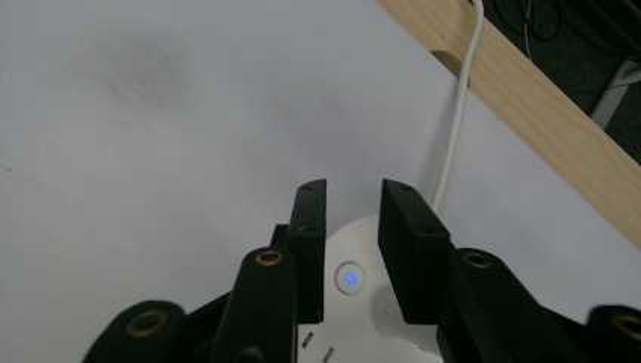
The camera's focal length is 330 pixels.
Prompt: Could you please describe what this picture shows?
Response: An open black gripper is above a rounded white device with a white cable on a pale surface, with a wooden strip and a dark floor with cables at the upper right.

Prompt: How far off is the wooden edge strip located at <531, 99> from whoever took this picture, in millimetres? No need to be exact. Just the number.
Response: 279

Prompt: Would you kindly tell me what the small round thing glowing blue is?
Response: It looks like a lit power button.

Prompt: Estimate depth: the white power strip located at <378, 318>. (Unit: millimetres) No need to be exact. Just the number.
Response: 166

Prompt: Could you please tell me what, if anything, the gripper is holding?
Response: The gripper does not appear to be holding anything, as its jaws are open with a gap between them.

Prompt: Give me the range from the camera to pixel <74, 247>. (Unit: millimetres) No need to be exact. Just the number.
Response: 169

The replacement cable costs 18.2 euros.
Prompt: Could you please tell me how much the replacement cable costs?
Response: The replacement cable costs 18.2 euros.

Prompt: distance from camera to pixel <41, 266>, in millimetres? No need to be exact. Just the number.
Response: 164

